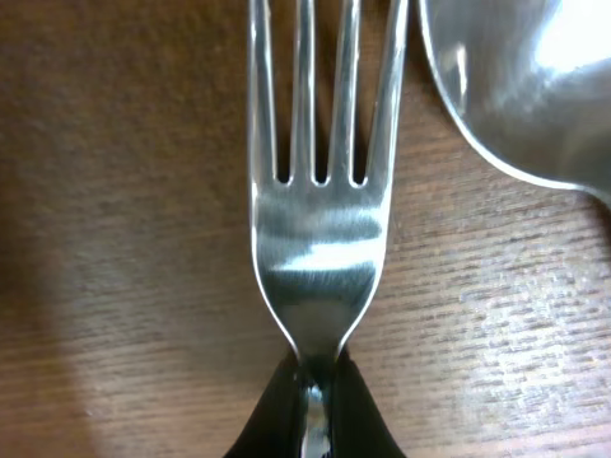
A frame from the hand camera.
### How far off is the spot at pixel (322,90) from whoever took this picture? Tell me briefly.
It's roughly 7.3 centimeters from the lens.

### Let me check the distance from the spot at pixel (298,242) to the spot at pixel (392,283). Tell me briefly.
Around 2.4 centimeters.

### Give the range difference of the spot at pixel (205,377) relative to the spot at pixel (298,242). Tell me briefly.
About 2.1 centimeters.

### Is it more than 14 centimeters from the camera to the spot at pixel (78,321)?
no

### the depth at the spot at pixel (392,283)? Tell me briefly.
I'd estimate 8.9 centimeters.

### need distance the spot at pixel (78,321) to the spot at pixel (211,168)
Tell me briefly.
Roughly 5.0 centimeters in a straight line.

### Say whether the spot at pixel (498,215) is located less than 5.5 centimeters from the camera that shot this.
no

